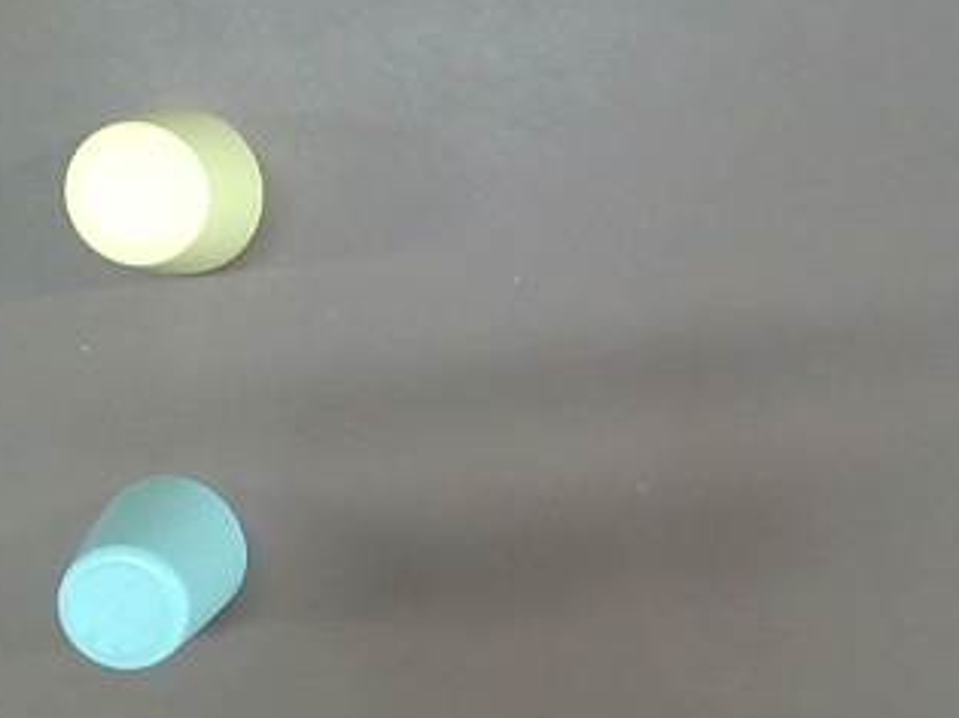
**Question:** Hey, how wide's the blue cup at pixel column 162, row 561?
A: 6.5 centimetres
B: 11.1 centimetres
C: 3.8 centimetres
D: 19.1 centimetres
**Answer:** A

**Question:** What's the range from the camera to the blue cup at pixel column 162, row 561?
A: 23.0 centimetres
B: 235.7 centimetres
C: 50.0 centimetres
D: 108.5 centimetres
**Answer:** C

